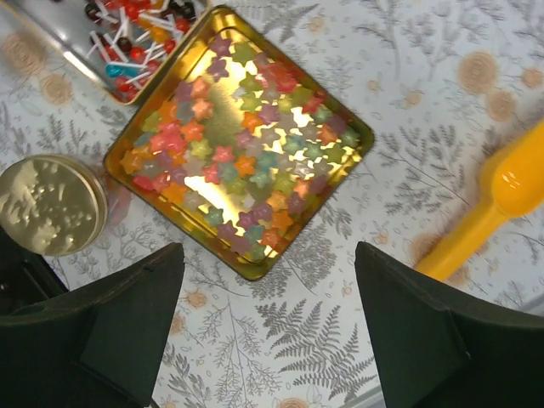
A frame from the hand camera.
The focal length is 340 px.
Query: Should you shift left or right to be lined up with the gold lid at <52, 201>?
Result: Left.
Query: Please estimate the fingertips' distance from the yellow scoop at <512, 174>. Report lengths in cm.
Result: 29.6 centimetres.
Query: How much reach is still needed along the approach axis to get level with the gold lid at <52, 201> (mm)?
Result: 91 millimetres.
